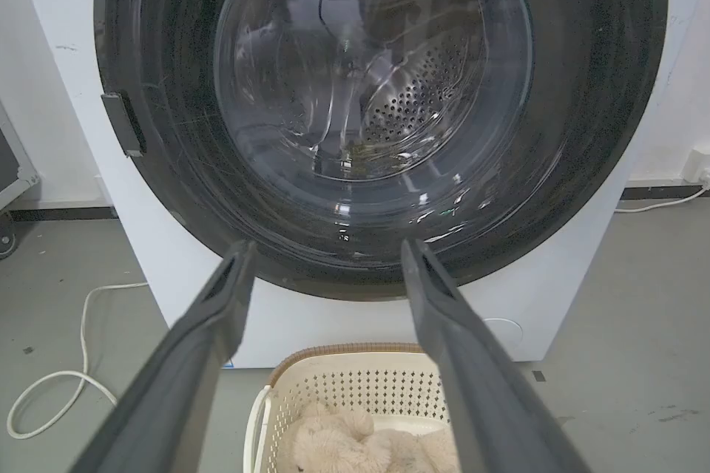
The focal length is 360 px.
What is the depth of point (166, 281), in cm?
49.9
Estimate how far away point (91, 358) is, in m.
0.692
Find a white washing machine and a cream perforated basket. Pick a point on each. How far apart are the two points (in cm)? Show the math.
White washing machine: pixel (356, 110), depth ≈ 40.8 cm
Cream perforated basket: pixel (376, 376), depth ≈ 51.9 cm
Gap across the image ≈ 34.9 cm
Depth gap = 51.9 − 40.8 = 11.1 cm
Straight-line distance = √(gap across the image² + depth gap²) = √(34.9² + 11.1²) = 36.6 cm
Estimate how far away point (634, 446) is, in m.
0.513
